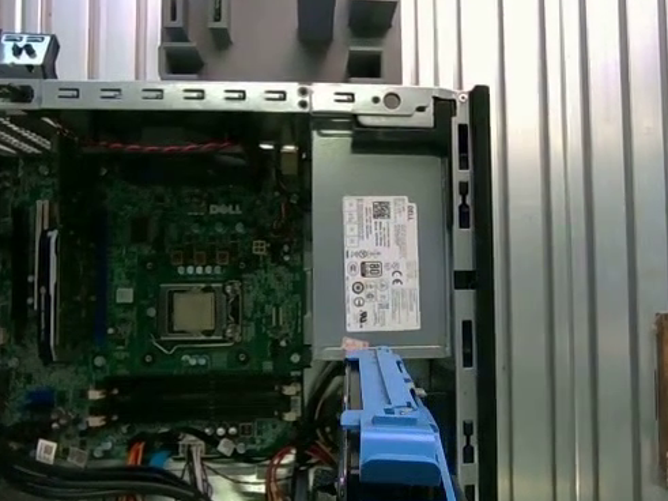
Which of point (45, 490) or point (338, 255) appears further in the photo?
point (45, 490)

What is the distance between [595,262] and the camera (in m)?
0.474

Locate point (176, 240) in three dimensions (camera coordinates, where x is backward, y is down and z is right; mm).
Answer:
(-443, -8, -128)

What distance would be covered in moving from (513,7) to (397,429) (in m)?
0.487

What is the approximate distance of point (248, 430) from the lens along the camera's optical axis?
42.5 cm

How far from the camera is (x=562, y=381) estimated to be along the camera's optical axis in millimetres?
463

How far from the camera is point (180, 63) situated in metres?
0.440

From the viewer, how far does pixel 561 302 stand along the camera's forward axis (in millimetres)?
469

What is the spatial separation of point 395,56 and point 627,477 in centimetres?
42.8

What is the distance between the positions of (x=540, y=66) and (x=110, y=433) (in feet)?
1.592

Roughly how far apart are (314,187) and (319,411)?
0.205m

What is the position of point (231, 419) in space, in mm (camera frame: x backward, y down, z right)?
(-426, 135, -81)

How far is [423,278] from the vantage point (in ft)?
1.011

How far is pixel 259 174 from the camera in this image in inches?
16.96

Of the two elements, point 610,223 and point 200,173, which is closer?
point 200,173

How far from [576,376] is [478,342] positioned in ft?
0.739

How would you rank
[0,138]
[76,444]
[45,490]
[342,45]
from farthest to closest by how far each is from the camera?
[342,45], [76,444], [0,138], [45,490]

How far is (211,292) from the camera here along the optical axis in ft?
1.436

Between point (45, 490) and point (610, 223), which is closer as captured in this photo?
point (45, 490)

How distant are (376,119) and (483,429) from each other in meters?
0.182

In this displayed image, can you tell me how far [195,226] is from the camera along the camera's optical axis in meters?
0.444

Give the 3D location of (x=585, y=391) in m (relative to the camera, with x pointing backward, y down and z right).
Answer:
(-0.463, 0.126, 0.225)

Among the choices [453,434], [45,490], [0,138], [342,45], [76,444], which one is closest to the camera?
[453,434]
